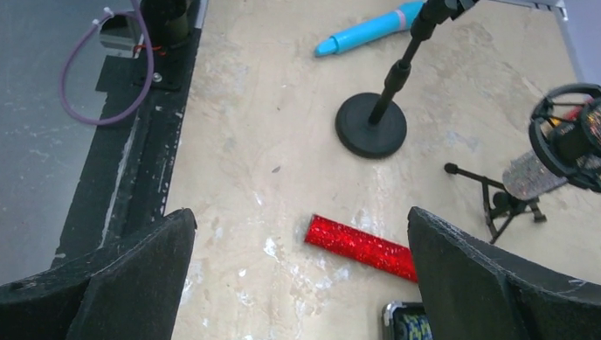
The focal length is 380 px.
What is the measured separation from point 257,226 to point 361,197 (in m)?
0.154

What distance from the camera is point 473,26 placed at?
73.4cm

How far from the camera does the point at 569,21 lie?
31.40 inches

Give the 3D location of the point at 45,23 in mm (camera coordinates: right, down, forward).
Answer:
(-390, -225, 577)

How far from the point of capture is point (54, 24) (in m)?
0.580

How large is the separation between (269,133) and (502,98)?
0.423 meters

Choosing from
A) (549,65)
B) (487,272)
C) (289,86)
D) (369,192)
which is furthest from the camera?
(549,65)

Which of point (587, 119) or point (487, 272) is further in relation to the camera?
point (587, 119)

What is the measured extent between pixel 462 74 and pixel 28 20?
715 millimetres

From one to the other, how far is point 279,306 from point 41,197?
1.065ft

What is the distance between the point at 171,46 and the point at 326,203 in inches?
13.27

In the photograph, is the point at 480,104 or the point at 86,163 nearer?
the point at 86,163

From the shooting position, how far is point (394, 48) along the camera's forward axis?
67.6cm

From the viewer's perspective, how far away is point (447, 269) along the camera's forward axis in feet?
0.361

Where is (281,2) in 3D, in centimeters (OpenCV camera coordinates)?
(-3.4, -30.2, 68.2)

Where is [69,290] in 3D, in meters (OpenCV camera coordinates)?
(-0.045, 0.023, 0.073)

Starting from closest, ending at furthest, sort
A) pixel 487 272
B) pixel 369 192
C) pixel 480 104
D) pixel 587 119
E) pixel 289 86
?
pixel 487 272
pixel 587 119
pixel 369 192
pixel 289 86
pixel 480 104

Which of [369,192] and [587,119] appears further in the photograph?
[369,192]

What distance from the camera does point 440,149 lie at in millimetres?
600

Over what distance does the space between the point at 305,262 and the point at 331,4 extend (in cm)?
47.5

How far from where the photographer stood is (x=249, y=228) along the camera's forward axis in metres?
0.500

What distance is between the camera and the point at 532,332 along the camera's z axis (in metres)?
0.071

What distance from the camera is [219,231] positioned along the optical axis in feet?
1.616
